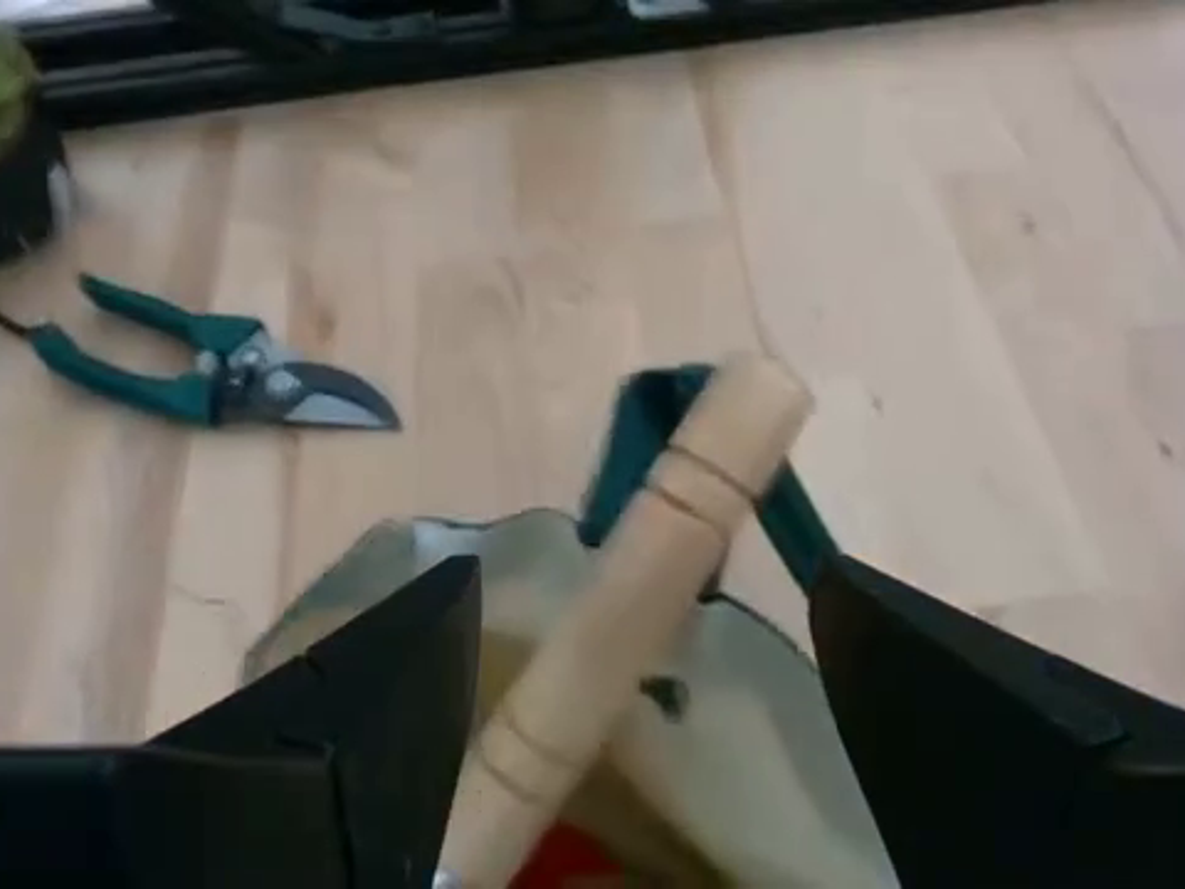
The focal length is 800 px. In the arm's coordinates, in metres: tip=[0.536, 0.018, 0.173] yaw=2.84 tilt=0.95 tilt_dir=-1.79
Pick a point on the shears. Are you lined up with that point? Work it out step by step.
Shears: at (216, 366)
Spot straight below the gripper: (645, 629)
Error right in the image ≈ -0.170 m
Error up in the image ≈ 0.163 m
Image right, in the arm's axes = (cos(yaw), sin(yaw)) = (cos(2.84), sin(2.84)) = (-0.955, 0.297)
Image up, in the arm's axes = (-sin(yaw), cos(yaw)) = (-0.297, -0.955)
Move = error right × image right + error up × image up = -0.170 × (-0.955, 0.297) + 0.163 × (-0.297, -0.955) = (0.114, -0.206) m
Goal = tip + move = (0.536, 0.018) + (0.114, -0.206) = (0.650, -0.188) m
Length of the move = √(0.114² + (-0.206)²) = 0.235 m
Lined up (within 0.02 m)? 0.235 ≥ 0.02, so no
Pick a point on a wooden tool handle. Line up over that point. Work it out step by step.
Wooden tool handle: at (722, 482)
Spot straight below the gripper: (645, 629)
Error right in the image ≈ 0.013 m
Error up in the image ≈ 0.019 m
Image right, in the arm's axes = (cos(yaw), sin(yaw)) = (cos(2.84), sin(2.84)) = (-0.955, 0.297)
Image up, in the arm's axes = (-sin(yaw), cos(yaw)) = (-0.297, -0.955)
Move = error right × image right + error up × image up = 0.013 × (-0.955, 0.297) + 0.019 × (-0.297, -0.955) = (-0.018, -0.014) m
Goal = tip + move = (0.536, 0.018) + (-0.018, -0.014) = (0.518, 0.004) m
Length of the move = √((-0.018)² + (-0.014)²) = 0.023 m
Lined up already (within 0.02 m)? 0.023 ≥ 0.02, so no
